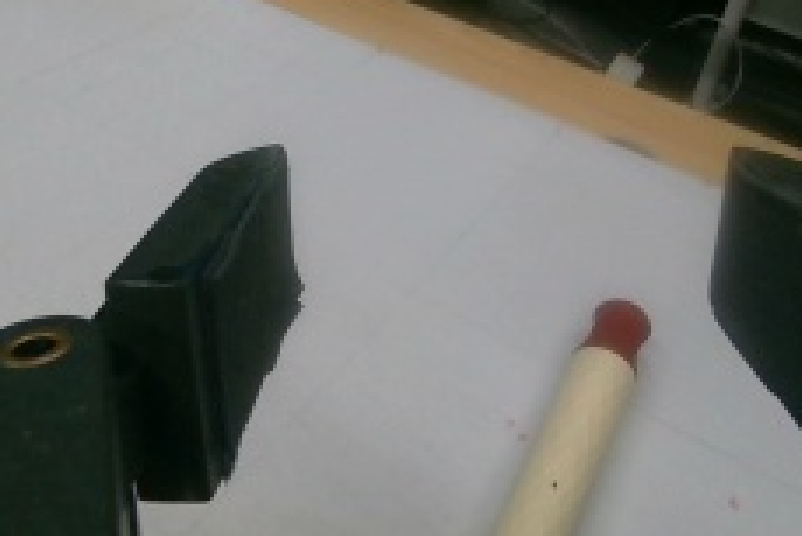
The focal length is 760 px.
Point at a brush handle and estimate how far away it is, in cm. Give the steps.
Position in the image: (569, 460)
Endpoints: (532, 443), (596, 471)
Apparent span = sqrt((596 - 532)**2 + (471 - 443)**2) = 70 px
Physical span ~ 2.1 cm
Depth = focal length * physical span / apparent span = 760 * 2.1 / 70 = 22.8 cm
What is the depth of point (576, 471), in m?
0.233
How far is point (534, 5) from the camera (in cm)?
195.7
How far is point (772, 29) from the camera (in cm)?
161.5
